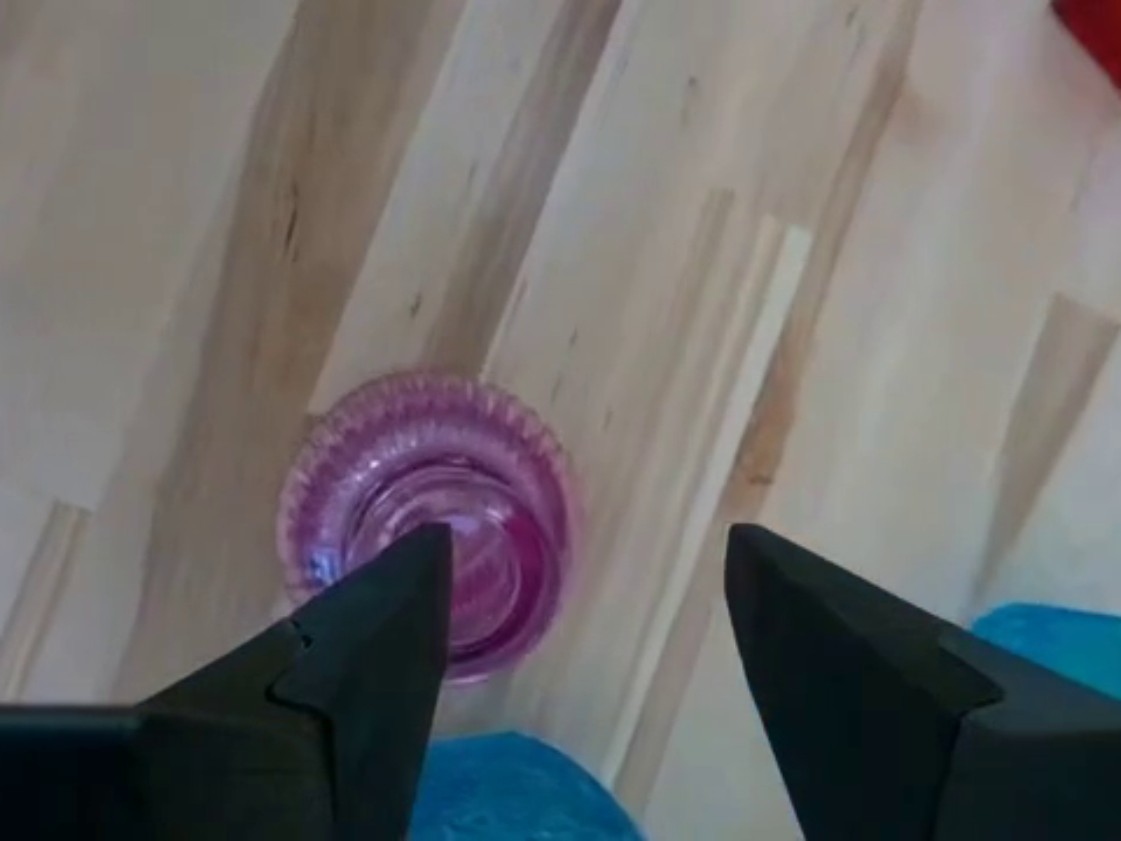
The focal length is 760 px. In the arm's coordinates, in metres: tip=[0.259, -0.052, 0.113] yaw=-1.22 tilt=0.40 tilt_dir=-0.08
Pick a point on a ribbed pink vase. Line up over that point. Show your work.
Ribbed pink vase: pixel (428, 452)
Where the gripper would land: (493, 493)
Error right in the picture ≈ -0.020 m
Error up in the picture ≈ 0.014 m
Picture right, in the arm's axes = (cos(yaw), sin(yaw)) = (cos(-1.22), sin(-1.22)) = (0.344, -0.939)
Picture up, in the arm's axes = (-sin(yaw), cos(yaw)) = (0.939, 0.344)
Move = error right × picture right + error up × picture up = -0.020 × (0.344, -0.939) + 0.014 × (0.939, 0.344) = (0.006, 0.024) m
New position = tip + move = (0.259, -0.052) + (0.006, 0.024) = (0.265, -0.028) m
Distance to move = √(0.006² + 0.024²) = 0.025 m
Lined up already (within 0.02 m)? 0.025 ≥ 0.02, so no
